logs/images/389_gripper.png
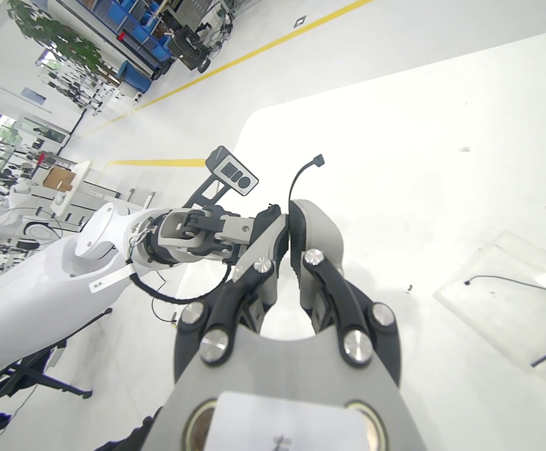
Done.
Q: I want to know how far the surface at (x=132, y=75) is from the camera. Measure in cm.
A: roughly 407 cm
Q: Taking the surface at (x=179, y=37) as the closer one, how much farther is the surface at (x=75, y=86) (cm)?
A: roughly 152 cm
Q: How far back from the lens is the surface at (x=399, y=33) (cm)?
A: roughly 132 cm
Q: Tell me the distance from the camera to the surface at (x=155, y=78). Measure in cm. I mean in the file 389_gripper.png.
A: roughly 426 cm
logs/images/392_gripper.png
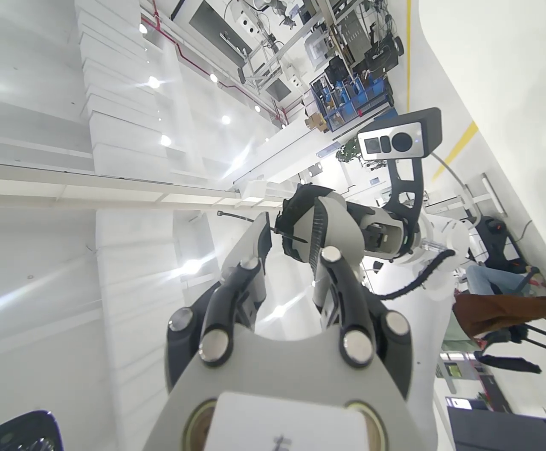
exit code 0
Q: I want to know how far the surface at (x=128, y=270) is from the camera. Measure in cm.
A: roughly 361 cm
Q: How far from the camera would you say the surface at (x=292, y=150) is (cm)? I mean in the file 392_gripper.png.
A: roughly 574 cm
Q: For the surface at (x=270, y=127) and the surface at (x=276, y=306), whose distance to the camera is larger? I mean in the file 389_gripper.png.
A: the surface at (x=270, y=127)
